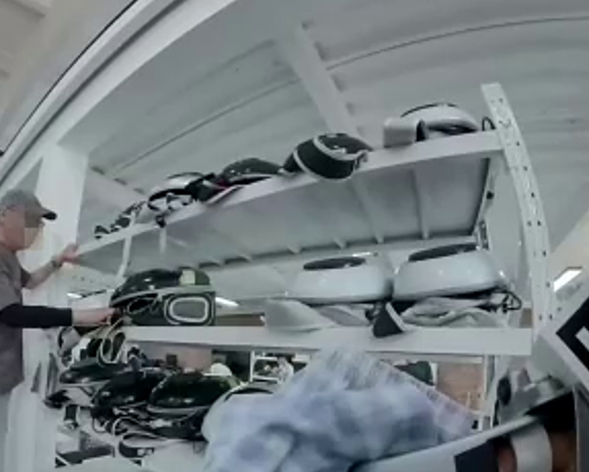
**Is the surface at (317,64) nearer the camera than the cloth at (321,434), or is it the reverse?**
Between the surface at (317,64) and the cloth at (321,434), the lens is nearest to the cloth at (321,434).

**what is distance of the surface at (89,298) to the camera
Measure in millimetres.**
The surface at (89,298) is at a depth of 1240 millimetres.

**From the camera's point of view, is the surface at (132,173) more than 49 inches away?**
yes

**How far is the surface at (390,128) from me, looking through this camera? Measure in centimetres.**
The camera is separated from the surface at (390,128) by 78 centimetres.

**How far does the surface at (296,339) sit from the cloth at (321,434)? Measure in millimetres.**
From the cloth at (321,434) to the surface at (296,339) it is 605 millimetres.

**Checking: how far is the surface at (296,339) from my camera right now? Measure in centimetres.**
From the viewpoint of this photo, the surface at (296,339) is 73 centimetres away.

